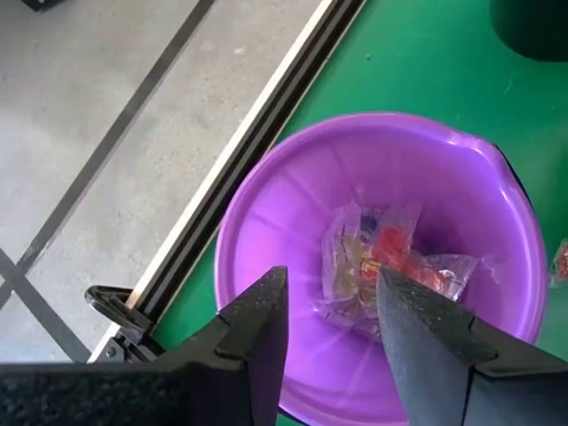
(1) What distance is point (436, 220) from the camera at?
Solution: 0.259 m
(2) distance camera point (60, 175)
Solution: 1.631 m
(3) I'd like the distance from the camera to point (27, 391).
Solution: 0.036 m
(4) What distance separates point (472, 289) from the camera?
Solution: 0.232 m
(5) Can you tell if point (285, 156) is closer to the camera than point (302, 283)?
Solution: yep
